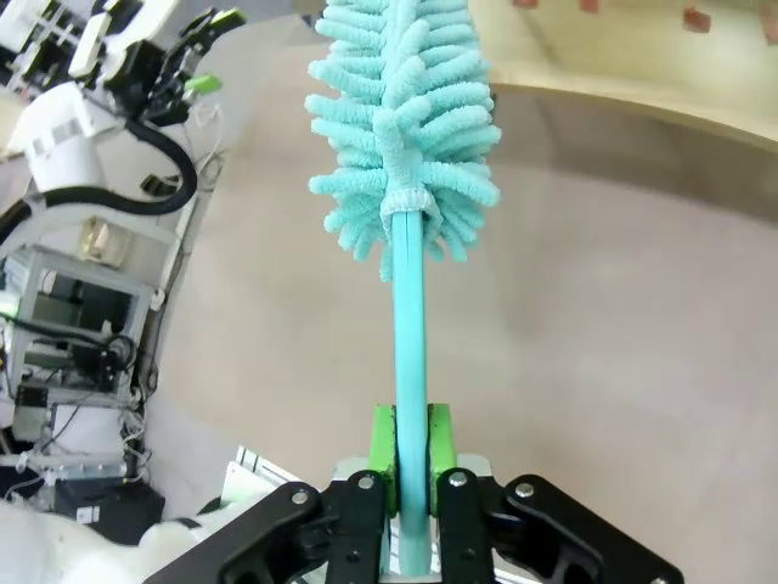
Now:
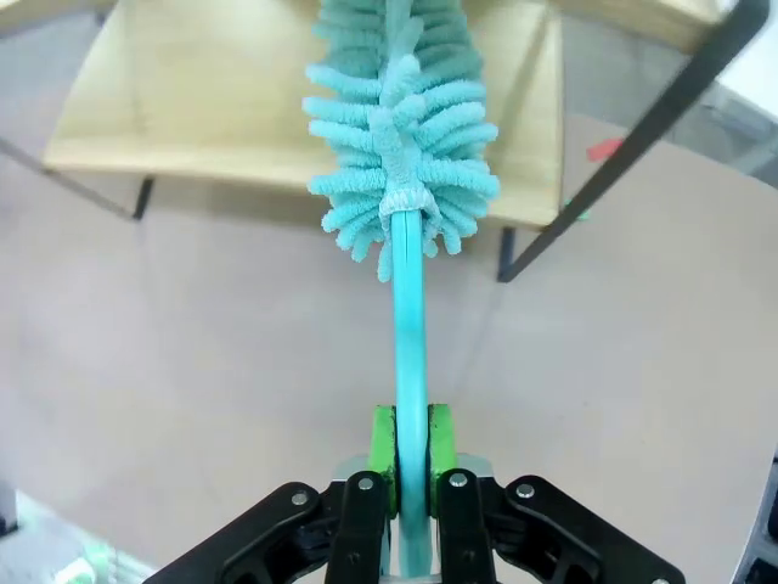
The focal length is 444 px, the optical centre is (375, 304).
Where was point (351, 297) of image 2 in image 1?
[703, 241]
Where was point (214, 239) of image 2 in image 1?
[554, 177]
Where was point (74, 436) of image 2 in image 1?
[352, 384]
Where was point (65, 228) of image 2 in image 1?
hidden
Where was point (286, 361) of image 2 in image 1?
[640, 302]
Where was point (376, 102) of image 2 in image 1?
moved
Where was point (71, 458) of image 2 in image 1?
[341, 409]
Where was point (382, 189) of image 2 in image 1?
moved
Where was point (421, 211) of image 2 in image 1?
moved
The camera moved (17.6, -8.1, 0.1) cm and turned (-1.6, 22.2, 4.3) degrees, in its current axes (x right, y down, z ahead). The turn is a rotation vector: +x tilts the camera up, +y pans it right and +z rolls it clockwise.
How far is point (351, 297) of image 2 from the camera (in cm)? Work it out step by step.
In image 1: (703, 241)
Lens distortion: too large to triangulate
Estimated depth: about 41.9 cm
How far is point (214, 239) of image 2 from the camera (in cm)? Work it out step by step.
In image 1: (554, 177)
Lens distortion: too large to triangulate
Estimated depth: about 45.3 cm
